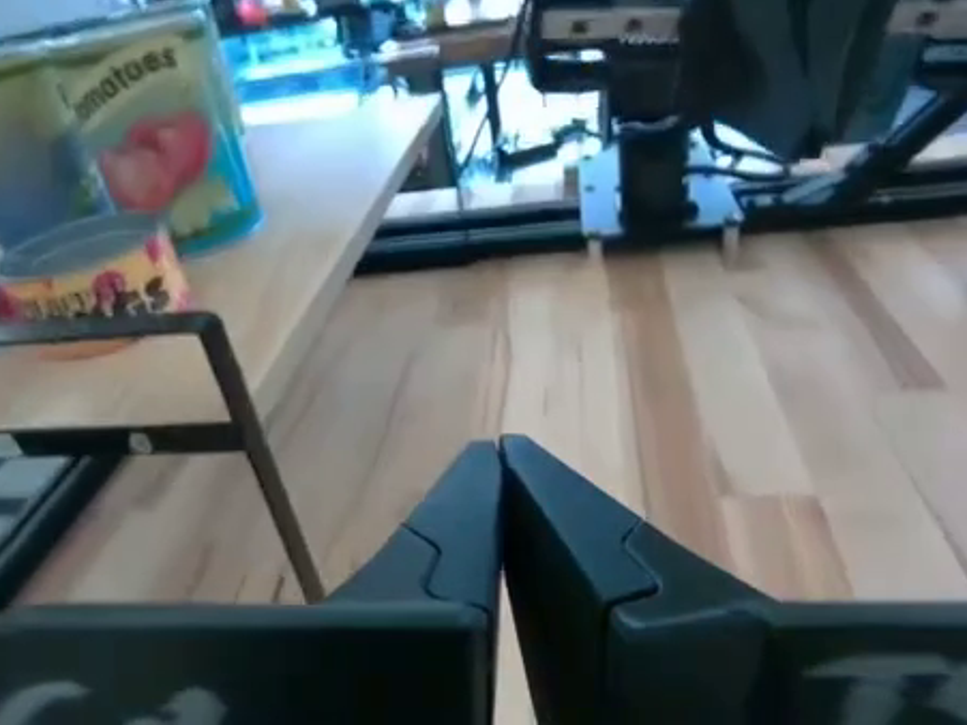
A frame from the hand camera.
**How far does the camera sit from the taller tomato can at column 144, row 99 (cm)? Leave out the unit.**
28

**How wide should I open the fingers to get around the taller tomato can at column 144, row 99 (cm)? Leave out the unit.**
6

